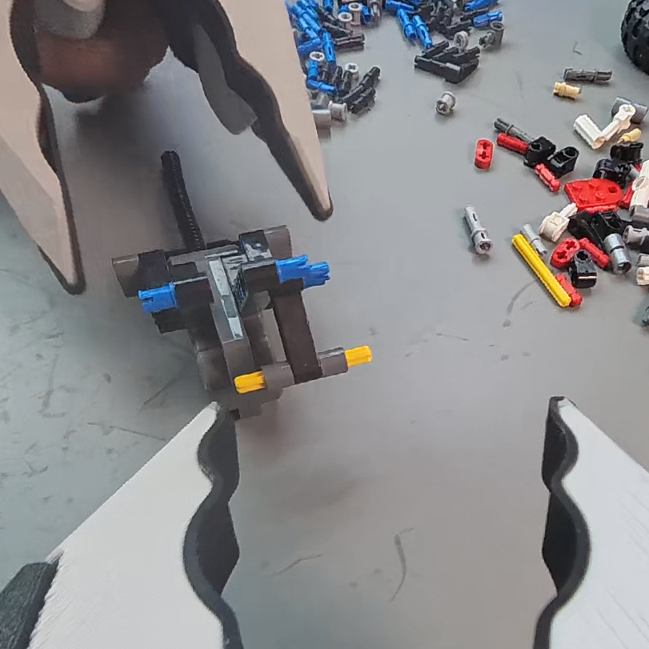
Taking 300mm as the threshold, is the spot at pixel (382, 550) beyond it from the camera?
nope

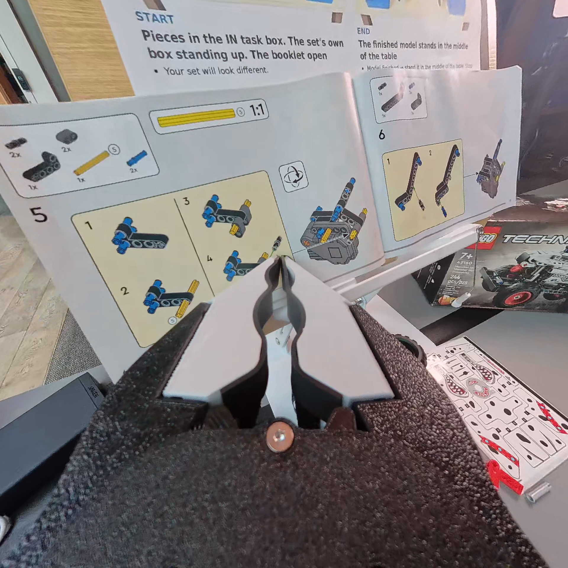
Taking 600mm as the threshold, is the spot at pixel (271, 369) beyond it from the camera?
nope

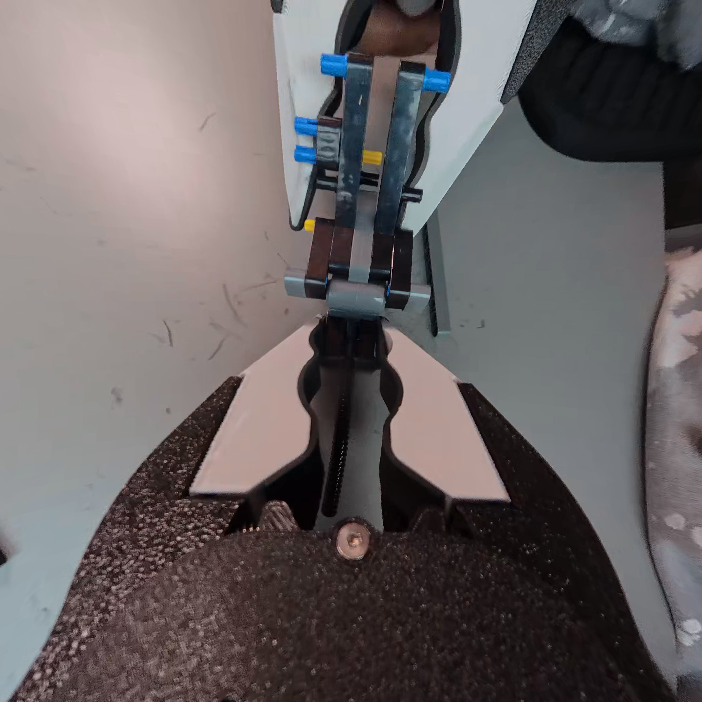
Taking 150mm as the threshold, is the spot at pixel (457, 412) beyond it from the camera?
nope

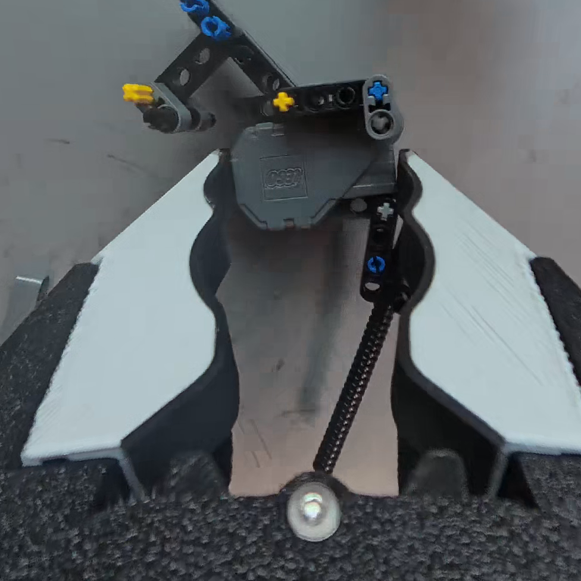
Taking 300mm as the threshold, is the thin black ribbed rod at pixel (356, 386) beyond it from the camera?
nope

